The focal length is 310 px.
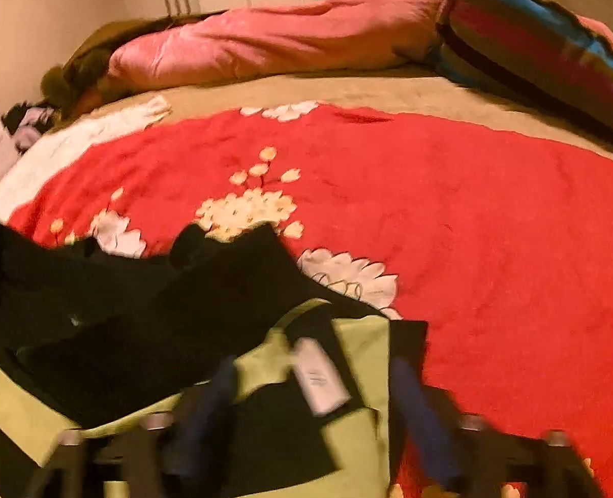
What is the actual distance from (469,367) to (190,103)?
616 mm

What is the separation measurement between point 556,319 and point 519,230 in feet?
0.266

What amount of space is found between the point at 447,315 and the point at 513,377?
5.5cm

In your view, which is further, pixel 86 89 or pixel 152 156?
pixel 86 89

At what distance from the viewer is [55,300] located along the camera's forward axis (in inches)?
7.23

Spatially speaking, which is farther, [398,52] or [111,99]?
[111,99]

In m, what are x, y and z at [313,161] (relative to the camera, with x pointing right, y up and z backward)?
(0.006, 0.082, -0.282)

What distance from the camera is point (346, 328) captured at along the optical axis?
0.148 m

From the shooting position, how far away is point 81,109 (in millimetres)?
759

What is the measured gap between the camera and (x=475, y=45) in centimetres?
40.3

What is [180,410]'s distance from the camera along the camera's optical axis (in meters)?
0.075

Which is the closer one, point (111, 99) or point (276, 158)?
point (276, 158)

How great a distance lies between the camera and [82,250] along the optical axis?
0.234 meters

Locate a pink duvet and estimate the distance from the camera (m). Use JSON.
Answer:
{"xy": [298, 40], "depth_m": 0.520}

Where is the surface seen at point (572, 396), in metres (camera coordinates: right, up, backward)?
(0.152, -0.079, -0.113)

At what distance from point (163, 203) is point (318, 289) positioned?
0.606ft

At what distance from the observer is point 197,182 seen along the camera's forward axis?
0.286m

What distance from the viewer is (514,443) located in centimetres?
5.6
